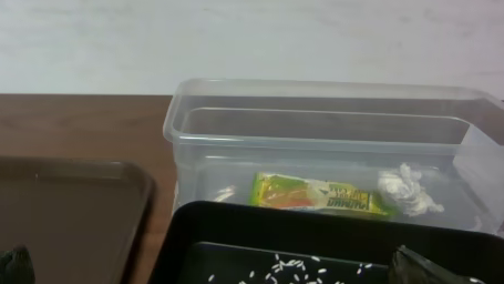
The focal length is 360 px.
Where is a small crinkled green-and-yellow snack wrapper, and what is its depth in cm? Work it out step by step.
Position in the image: (283, 192)
Opposite edges: (253, 188), (385, 203)
Size in pixels = sqrt((385 - 253)^2 + (203 - 188)^2) = 133 px
True size ≈ 12.1 cm
Distance from the camera = focal length * true size / size in pixels = 360 * 12.1 / 133 = 32.8 cm
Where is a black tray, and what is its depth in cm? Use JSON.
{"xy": [226, 237], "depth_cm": 32.2}
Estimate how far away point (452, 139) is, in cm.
39.1
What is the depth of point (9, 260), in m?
0.084
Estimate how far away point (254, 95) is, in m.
0.388
